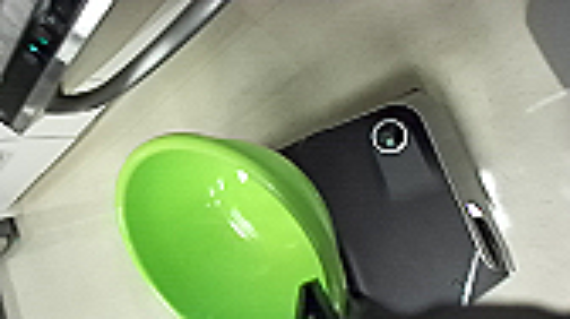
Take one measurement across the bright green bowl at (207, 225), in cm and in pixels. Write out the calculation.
True size ≈ 11.2 cm
Edge pixels: (120, 225), (330, 225)
Apparent size = 330 - 120 = 210 px
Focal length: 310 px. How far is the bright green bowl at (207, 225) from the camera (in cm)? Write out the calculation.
Distance = focal length · true size / apparent size = 310 · 11.2 / 210 = 16.5 cm
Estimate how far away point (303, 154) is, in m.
0.577
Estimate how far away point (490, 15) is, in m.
0.639
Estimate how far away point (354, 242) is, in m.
0.524
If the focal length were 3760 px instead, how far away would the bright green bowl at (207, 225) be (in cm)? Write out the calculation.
Distance = focal length · true size / apparent size = 3760 · 11.2 / 210 = 200.5 cm
